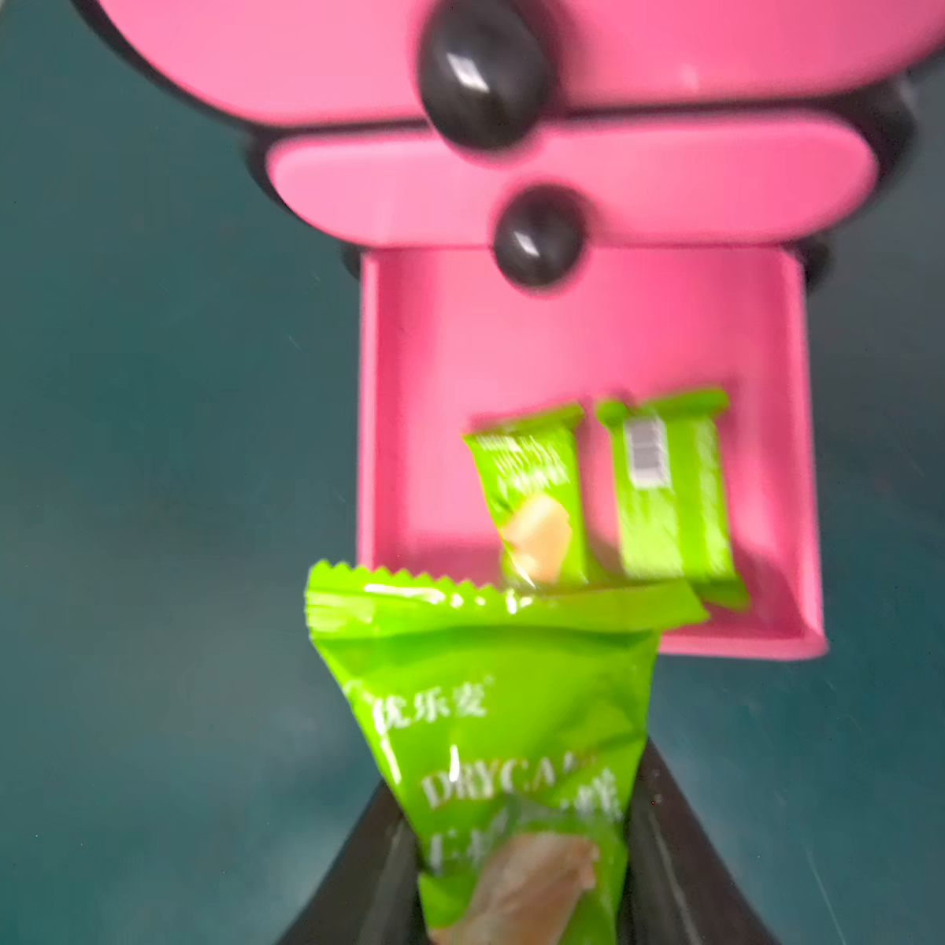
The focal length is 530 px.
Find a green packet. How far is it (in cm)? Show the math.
Pixel: (667, 461)
Endpoints: (618, 510), (724, 499)
Span in the image = √((724 − 618)² + (510 − 499)²) = 107 px
Real span ≈ 3.5 cm
Distance from the camera = focal length × real span / span in the image = 530 × 3.5 / 107 = 17.3 cm
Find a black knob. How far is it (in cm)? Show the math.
Pixel: (541, 227)
Endpoints: (494, 237), (583, 237)
Span in the image = 583 − 494 = 89 px
Real span ≈ 2.1 cm
Distance from the camera = focal length × real span / span in the image = 530 × 2.1 / 89 = 12.5 cm
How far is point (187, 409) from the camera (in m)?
0.292
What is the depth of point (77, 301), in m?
0.318
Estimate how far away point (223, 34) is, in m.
0.096
